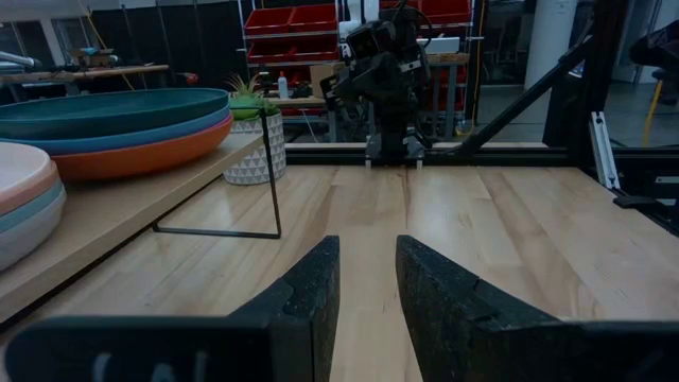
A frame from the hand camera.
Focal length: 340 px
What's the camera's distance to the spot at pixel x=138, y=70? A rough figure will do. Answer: 132 inches
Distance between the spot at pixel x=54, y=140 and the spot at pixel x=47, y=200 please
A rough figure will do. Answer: 3 inches
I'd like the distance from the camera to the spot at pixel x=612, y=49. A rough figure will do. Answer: 23 inches
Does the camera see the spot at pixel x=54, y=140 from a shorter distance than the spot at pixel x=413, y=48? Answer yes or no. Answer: yes
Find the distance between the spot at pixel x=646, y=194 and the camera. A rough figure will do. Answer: 25 inches
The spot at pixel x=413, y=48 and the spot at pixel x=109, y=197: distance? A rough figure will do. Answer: 19 inches
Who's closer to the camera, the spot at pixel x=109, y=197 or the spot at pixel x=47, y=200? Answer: the spot at pixel x=47, y=200
